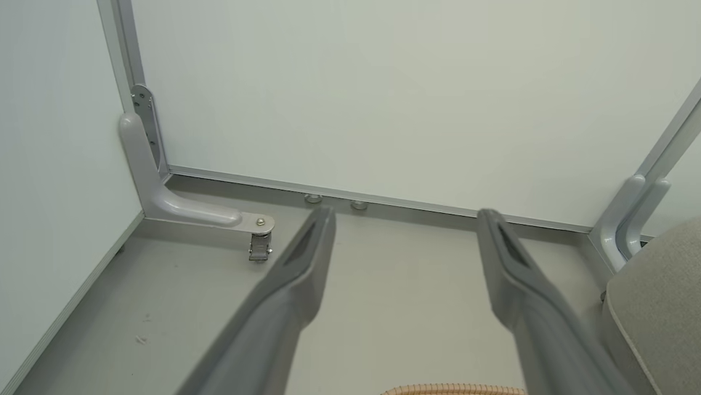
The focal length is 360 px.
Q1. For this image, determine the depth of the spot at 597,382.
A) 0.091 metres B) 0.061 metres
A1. B) 0.061 metres

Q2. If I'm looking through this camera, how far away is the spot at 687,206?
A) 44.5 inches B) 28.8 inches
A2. B) 28.8 inches

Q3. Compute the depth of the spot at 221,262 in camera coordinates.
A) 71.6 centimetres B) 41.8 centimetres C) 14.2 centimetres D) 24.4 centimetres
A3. A) 71.6 centimetres

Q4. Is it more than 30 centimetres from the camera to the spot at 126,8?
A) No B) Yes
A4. B) Yes

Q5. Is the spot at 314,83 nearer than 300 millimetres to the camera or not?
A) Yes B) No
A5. B) No

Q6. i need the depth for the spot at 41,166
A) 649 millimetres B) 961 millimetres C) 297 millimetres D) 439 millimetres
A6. D) 439 millimetres

